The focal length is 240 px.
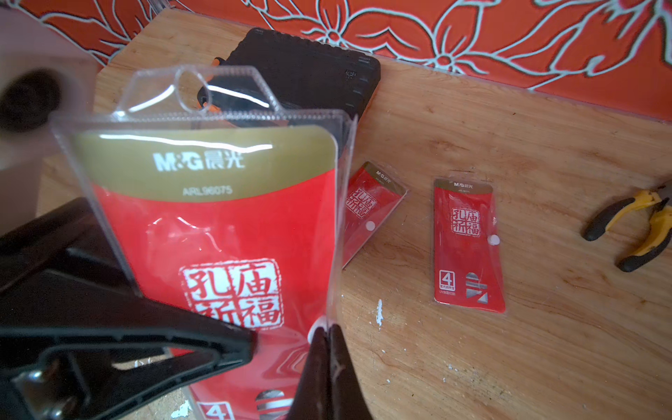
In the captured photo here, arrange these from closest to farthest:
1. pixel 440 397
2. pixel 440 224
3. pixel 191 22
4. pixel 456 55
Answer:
1. pixel 440 397
2. pixel 440 224
3. pixel 456 55
4. pixel 191 22

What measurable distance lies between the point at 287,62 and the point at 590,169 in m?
0.491

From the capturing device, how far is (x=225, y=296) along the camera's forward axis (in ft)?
0.305

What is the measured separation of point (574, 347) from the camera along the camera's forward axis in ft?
0.864

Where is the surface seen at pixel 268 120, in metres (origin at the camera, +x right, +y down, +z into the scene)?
(-0.017, -0.023, 0.069)

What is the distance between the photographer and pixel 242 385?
0.383 feet

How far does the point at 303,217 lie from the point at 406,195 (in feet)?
0.972

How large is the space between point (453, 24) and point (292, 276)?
1.651 feet

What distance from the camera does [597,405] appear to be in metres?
0.242

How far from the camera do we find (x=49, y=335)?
76 millimetres

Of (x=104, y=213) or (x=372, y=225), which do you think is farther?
(x=372, y=225)

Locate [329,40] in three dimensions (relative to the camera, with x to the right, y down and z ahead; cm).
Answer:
(0.2, -33.8, 52.0)

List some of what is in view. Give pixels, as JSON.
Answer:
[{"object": "white snap", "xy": [314, 328]}]

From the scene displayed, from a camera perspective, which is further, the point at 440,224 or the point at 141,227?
the point at 440,224

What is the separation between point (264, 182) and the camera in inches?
2.98

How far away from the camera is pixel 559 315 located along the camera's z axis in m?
0.277

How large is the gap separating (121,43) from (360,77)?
2.099 ft

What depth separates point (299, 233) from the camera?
86 mm
